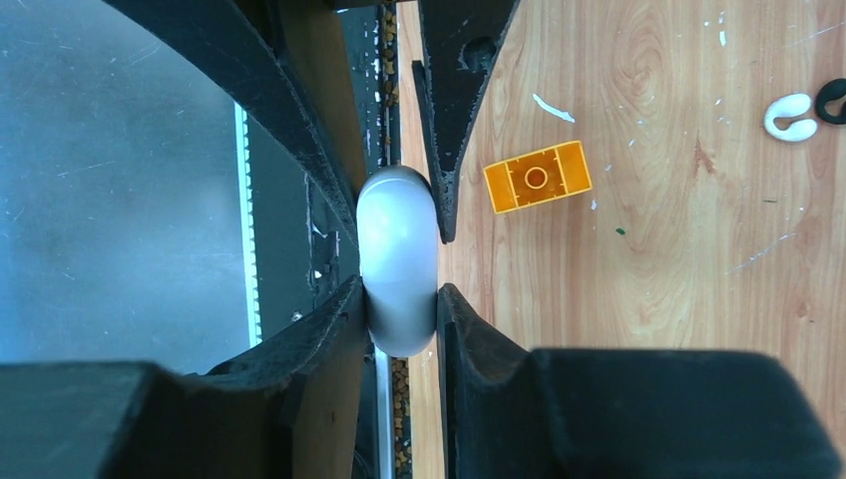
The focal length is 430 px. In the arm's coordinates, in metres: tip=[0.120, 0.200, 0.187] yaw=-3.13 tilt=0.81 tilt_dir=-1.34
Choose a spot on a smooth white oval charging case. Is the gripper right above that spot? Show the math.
Smooth white oval charging case: at (395, 210)
Where the gripper would land: (401, 288)
Gap right in the image ≈ 0.006 m
Gap up in the image ≈ 0.028 m
Image right, in the arm's axes = (cos(yaw), sin(yaw)) = (cos(-3.13), sin(-3.13)) = (-1.000, -0.012)
Image up, in the arm's axes = (-sin(yaw), cos(yaw)) = (0.012, -1.000)
Move = gap right × image right + gap up × image up = 0.006 × (-1.000, -0.012) + 0.028 × (0.012, -1.000) = (-0.006, -0.028) m
Target = tip + move = (0.120, 0.200) + (-0.006, -0.028) = (0.114, 0.172) m
Distance to move = √((-0.006)² + (-0.028)²) = 0.029 m
Lined up (within 0.02 m)? 0.029 ≥ 0.02, so no
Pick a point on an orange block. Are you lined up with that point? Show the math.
Orange block: at (545, 175)
Where the gripper would land: (401, 288)
Gap right in the image ≈ 0.054 m
Gap up in the image ≈ 0.045 m
Image right, in the arm's axes = (cos(yaw), sin(yaw)) = (cos(-3.13), sin(-3.13)) = (-1.000, -0.012)
Image up, in the arm's axes = (-sin(yaw), cos(yaw)) = (0.012, -1.000)
Move = gap right × image right + gap up × image up = 0.054 × (-1.000, -0.012) + 0.045 × (0.012, -1.000) = (-0.053, -0.046) m
Target = tip + move = (0.120, 0.200) + (-0.053, -0.046) = (0.067, 0.154) m
Distance to move = √((-0.053)² + (-0.046)²) = 0.070 m
Lined up (within 0.02 m)? 0.070 ≥ 0.02, so no
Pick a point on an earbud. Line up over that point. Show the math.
Earbud: at (791, 105)
Where the gripper would land: (401, 288)
Gap right in the image ≈ 0.192 m
Gap up in the image ≈ 0.084 m
Image right, in the arm's axes = (cos(yaw), sin(yaw)) = (cos(-3.13), sin(-3.13)) = (-1.000, -0.012)
Image up, in the arm's axes = (-sin(yaw), cos(yaw)) = (0.012, -1.000)
Move = gap right × image right + gap up × image up = 0.192 × (-1.000, -0.012) + 0.084 × (0.012, -1.000) = (-0.191, -0.086) m
Target = tip + move = (0.120, 0.200) + (-0.191, -0.086) = (-0.071, 0.114) m
Distance to move = √((-0.191)² + (-0.086)²) = 0.209 m
Lined up before the move (within 0.02 m)? 0.209 ≥ 0.02, so no
